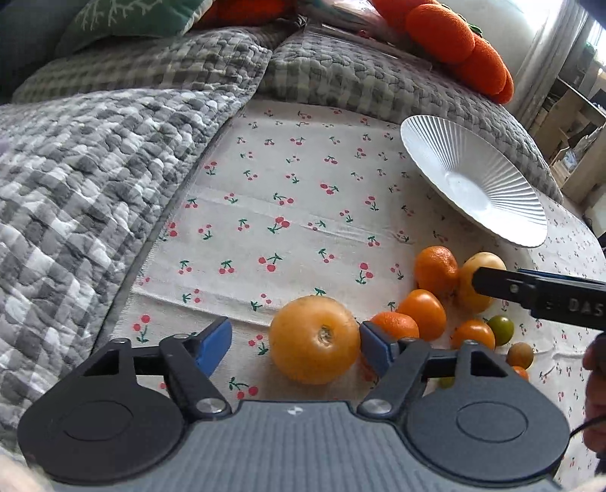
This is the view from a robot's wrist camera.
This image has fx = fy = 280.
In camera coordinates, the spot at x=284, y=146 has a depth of 11.0 in.
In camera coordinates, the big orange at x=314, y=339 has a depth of 5.1 in.
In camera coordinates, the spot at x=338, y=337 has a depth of 5.2 in.
